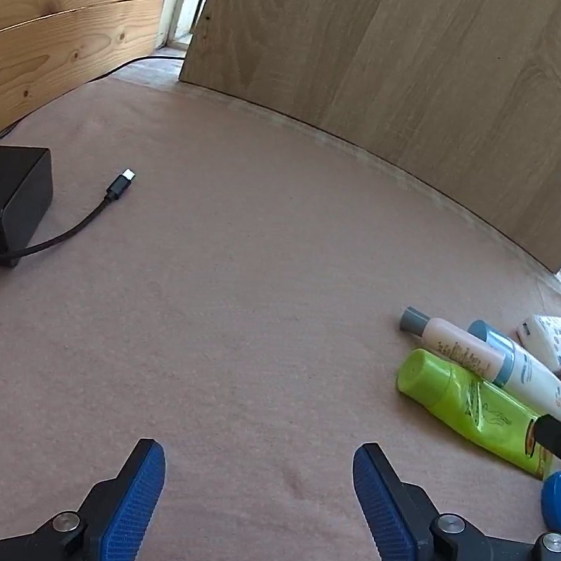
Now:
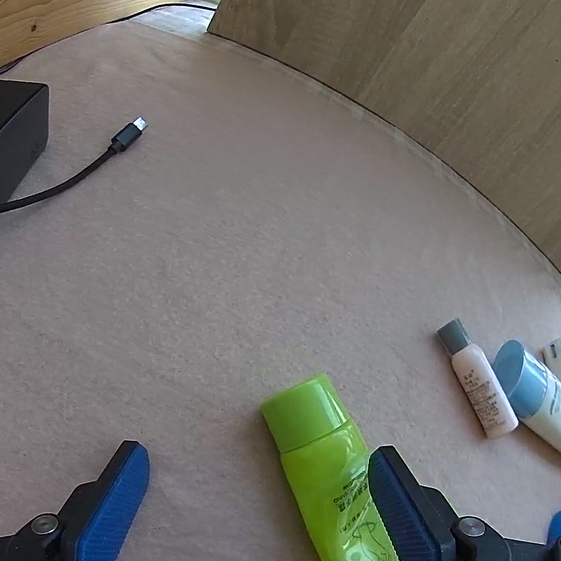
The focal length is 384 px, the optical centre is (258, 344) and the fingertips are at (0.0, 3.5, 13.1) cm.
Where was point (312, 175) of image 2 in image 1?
[279, 201]
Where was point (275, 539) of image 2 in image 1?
[267, 498]
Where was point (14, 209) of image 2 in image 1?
[32, 253]
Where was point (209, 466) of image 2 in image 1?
[207, 441]
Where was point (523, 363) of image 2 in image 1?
[486, 339]
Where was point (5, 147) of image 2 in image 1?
[22, 202]
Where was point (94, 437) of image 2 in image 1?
[113, 422]
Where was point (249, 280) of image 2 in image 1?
[229, 294]
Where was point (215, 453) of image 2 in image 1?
[210, 430]
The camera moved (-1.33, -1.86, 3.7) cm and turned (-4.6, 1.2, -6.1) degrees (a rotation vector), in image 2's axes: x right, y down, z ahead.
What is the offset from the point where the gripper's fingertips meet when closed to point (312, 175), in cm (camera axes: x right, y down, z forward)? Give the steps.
In image 1: (279, 201)
Lens distortion: too large to triangulate
Estimated depth ≈ 24.4 cm
Right of the camera ≈ 3.8 cm
Down from the camera ≈ -11.7 cm
Offset = (right, down, depth) − fingertips = (3.8, -11.7, 24.4) − (0.0, 3.5, 13.1) = (3.8, -15.2, 11.3) cm
Would the fingertips close on that exact spot? no
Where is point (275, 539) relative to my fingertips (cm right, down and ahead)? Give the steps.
In image 1: (267, 498)
Lens distortion: too large to triangulate
Estimated depth ≈ 13.5 cm
Right of the camera ≈ 0.7 cm
Down from the camera ≈ 7.5 cm
Offset = (right, down, depth) − fingertips = (0.7, 7.5, 13.5) − (0.0, 3.5, 13.1) = (0.7, 4.0, 0.4) cm
Would the fingertips close on that exact spot? no
